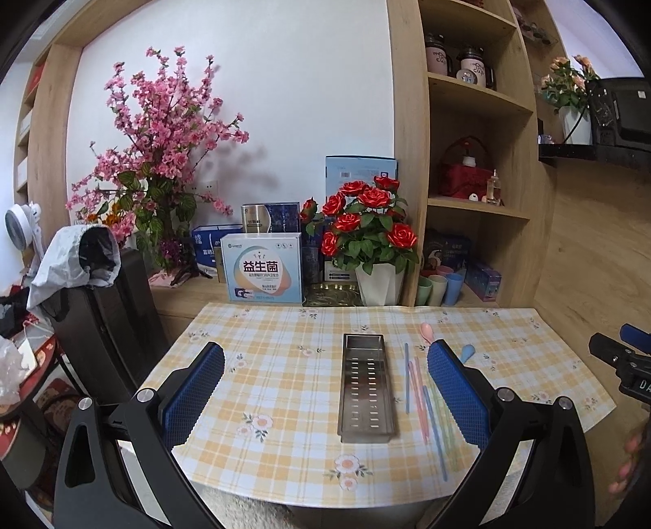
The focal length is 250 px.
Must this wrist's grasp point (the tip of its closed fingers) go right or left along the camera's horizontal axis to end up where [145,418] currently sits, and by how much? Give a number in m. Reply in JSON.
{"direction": "left", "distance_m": 0.056}

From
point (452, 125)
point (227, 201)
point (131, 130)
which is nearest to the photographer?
point (131, 130)

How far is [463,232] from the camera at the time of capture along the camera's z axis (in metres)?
0.993

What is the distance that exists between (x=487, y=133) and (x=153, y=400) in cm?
122.5

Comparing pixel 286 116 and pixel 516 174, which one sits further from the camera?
pixel 286 116

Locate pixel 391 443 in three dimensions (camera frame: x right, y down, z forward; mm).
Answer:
(117, 299, 346)

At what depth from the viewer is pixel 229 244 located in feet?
2.628

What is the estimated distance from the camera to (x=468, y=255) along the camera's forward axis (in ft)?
3.186

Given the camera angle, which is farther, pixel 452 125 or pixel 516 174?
pixel 452 125

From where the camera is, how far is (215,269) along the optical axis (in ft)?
3.480

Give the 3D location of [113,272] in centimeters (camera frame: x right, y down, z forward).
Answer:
(-61.1, 0.7, 53.8)

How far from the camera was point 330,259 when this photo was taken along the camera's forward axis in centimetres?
100.3

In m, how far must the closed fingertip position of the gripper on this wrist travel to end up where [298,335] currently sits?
0.547

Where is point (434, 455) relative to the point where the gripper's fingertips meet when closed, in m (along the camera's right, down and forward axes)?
(0.189, 0.280, 0.177)

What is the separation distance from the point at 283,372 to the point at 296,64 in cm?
112.6

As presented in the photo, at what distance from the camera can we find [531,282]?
27.39 inches

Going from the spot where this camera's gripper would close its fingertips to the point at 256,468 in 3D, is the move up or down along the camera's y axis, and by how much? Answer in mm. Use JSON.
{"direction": "down", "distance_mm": 284}

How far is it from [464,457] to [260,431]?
0.366m

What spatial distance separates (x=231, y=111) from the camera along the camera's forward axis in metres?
0.882

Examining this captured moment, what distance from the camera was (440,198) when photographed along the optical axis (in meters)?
0.670

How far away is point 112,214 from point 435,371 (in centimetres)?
125.5

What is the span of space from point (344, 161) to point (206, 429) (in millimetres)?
918

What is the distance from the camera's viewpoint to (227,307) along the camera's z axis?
2.568 feet

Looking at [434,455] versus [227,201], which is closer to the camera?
[434,455]

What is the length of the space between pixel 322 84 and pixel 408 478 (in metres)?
1.224

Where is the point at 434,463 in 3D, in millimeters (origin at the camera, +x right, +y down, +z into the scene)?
(184, 320, 293)

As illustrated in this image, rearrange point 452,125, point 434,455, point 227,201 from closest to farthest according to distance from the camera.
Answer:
1. point 434,455
2. point 452,125
3. point 227,201
